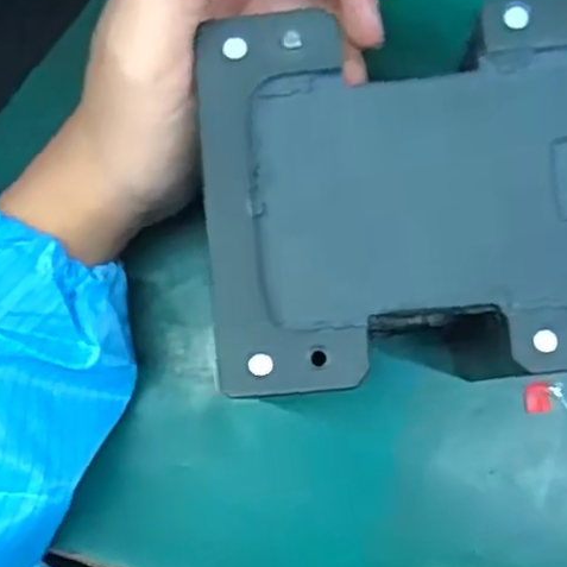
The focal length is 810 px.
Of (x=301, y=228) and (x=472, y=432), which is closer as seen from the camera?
(x=301, y=228)

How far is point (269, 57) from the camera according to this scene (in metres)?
0.25

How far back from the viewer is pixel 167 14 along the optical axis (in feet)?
0.78

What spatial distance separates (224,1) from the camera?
287 millimetres

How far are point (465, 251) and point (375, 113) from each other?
0.161ft

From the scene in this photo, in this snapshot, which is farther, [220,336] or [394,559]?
[394,559]

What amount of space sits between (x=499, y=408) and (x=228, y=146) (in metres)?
0.16

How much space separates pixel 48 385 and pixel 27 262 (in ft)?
0.16

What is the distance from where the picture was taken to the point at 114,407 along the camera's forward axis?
1.013 feet

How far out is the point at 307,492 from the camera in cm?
31.9

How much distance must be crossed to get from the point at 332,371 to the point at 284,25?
104mm

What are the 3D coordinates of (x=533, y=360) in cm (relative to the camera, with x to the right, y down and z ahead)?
(7.1, 2.3, 23.1)

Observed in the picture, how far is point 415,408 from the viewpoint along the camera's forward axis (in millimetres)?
322

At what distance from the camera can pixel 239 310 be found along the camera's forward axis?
237 millimetres

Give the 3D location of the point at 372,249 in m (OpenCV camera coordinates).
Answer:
(0.026, -0.009, 0.243)

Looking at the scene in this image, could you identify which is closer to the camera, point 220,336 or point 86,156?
point 220,336

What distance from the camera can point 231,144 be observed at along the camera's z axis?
24.4cm

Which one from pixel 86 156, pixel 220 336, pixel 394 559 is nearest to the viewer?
pixel 220 336

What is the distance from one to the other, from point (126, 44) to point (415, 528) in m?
0.21

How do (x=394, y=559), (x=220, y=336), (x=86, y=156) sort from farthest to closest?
(x=394, y=559), (x=86, y=156), (x=220, y=336)

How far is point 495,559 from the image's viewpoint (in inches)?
12.47

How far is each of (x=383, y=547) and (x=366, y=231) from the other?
14.3 centimetres

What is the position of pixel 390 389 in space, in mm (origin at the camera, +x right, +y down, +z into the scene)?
(43, 43, 322)
